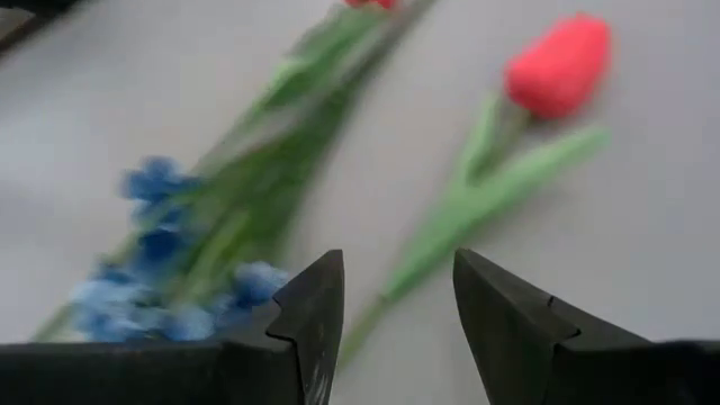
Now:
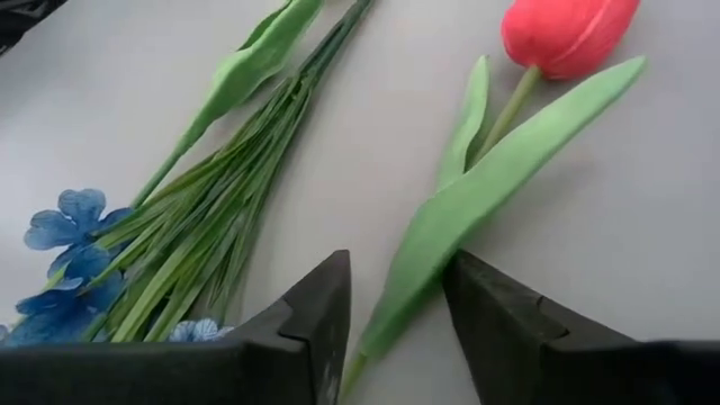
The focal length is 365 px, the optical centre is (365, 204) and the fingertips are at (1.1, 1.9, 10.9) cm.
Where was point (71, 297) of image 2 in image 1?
[160, 239]
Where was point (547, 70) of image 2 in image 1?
[535, 113]
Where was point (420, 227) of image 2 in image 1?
[428, 222]
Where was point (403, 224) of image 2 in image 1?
[415, 216]
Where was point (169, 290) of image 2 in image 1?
[236, 240]
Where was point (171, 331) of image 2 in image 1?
[239, 270]
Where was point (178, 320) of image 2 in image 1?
[244, 262]
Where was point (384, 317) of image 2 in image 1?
[398, 276]
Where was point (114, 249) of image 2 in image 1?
[189, 205]
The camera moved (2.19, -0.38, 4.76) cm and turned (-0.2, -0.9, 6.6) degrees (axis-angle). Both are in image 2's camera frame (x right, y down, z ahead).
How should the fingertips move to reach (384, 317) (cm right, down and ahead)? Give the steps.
Same point in image 1: (398, 276)
Lens distortion: small
Corrected for the turn = (398, 276) rotated by (0.2, 0.9, -6.6) degrees = (412, 270)
Parallax in y = 270 - 317 = -47 px
Pixels from centre = 270 - 204 = 66 px
Depth = (focal length × move down - pixels from centre × move ahead) / parallax = (365 × (-0.38) - 66 × 4.76) / (-47) = (-138.7 - 314.16) / (-47) = -452.86 / (-47) = 9.6 cm
Right of the camera = (x - centre x) × depth / focal length = (384 - 365) × 9.6 / 365 = 0.5 cm
Down from the camera = (y - centre y) × depth / focal length = (317 - 204) × 9.6 / 365 = 3.0 cm
Offset = (right, down, depth) - fingertips = (0.5, 3.0, 9.6) - (1.1, 1.9, 10.9) = (-0.6, 1.1, -1.3) cm
Between the fingers? yes
